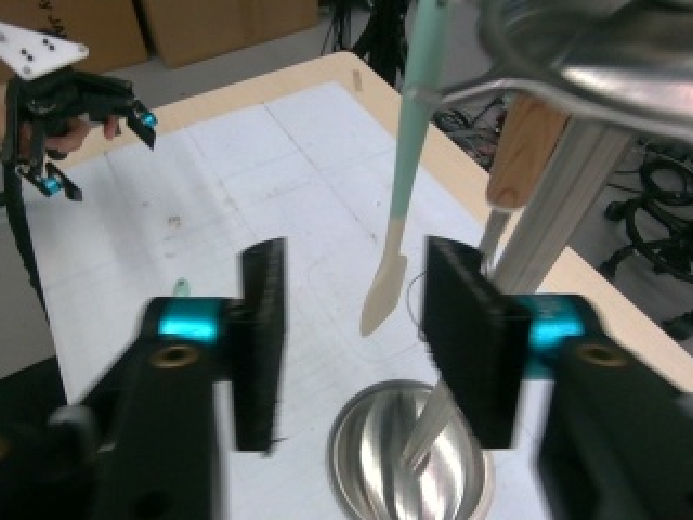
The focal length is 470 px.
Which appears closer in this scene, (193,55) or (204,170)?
(204,170)

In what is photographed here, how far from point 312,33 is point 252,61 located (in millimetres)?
336

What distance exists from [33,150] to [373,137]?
0.441 m

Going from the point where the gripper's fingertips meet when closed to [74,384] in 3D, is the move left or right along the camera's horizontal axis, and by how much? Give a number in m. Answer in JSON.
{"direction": "left", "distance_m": 0.272}

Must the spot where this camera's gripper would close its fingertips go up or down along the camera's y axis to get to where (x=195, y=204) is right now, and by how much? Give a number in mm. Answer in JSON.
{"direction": "up", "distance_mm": 78}

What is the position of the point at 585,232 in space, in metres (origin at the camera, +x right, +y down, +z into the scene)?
(0.703, -0.080, 1.449)

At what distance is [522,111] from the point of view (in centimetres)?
20.0

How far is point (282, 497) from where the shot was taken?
40.3cm

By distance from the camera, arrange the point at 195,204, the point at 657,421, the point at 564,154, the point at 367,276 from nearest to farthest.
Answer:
1. the point at 657,421
2. the point at 564,154
3. the point at 367,276
4. the point at 195,204

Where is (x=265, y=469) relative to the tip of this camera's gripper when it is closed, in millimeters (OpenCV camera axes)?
(-73, 180, 302)

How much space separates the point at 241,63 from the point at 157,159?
1.473 m

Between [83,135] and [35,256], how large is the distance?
6.60 inches

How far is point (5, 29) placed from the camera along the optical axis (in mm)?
379

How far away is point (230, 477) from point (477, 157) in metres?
1.407

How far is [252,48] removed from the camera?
6.610ft

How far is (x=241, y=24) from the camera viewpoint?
1929 mm

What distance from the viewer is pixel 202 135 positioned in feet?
2.242

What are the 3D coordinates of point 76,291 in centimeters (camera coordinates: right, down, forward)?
(-30.9, 3.6, 51.4)

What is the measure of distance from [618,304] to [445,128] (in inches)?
48.89

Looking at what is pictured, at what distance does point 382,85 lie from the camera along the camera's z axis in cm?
80.0

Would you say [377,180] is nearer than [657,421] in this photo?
No

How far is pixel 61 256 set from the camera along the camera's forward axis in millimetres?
543

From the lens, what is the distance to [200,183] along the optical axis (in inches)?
24.59

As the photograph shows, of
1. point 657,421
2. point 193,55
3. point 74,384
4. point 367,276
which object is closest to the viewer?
point 657,421

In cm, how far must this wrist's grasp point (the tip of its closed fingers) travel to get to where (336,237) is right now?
46.7

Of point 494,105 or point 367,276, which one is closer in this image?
point 367,276

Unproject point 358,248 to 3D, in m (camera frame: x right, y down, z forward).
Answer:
(0.013, -0.014, 0.571)
